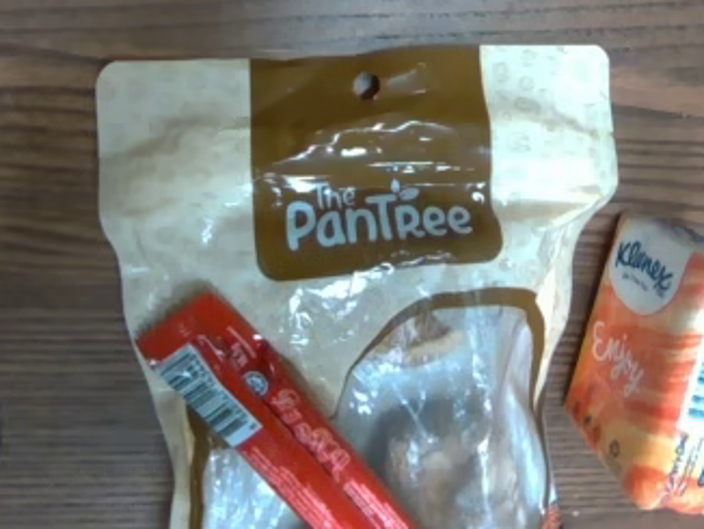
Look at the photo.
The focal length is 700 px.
Centering the tool tip on the orange tissue pack at (x=689, y=299) calls for a sideways translation of four inches right.
The depth at the orange tissue pack at (x=689, y=299) is seven inches.
The picture puts the tan PanTree snack pouch at (x=363, y=191) at a depth of eight inches.
